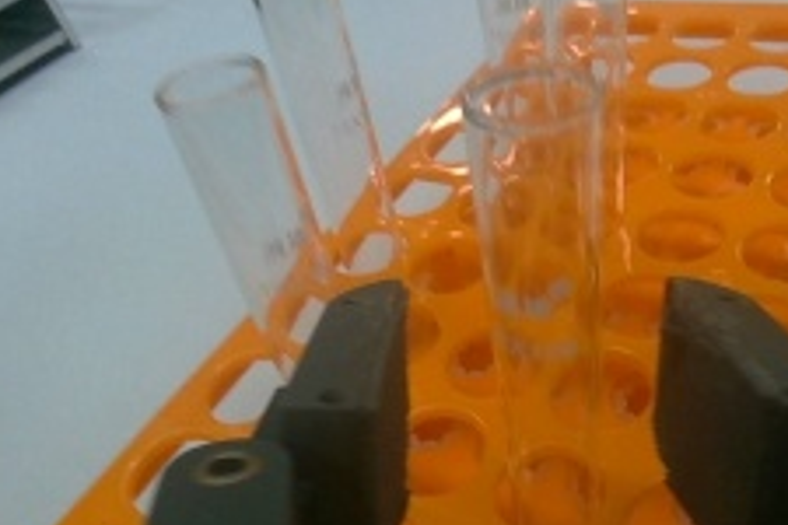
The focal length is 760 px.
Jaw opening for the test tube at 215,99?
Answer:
approx. 1.5 cm
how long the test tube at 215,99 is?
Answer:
approx. 3.6 cm
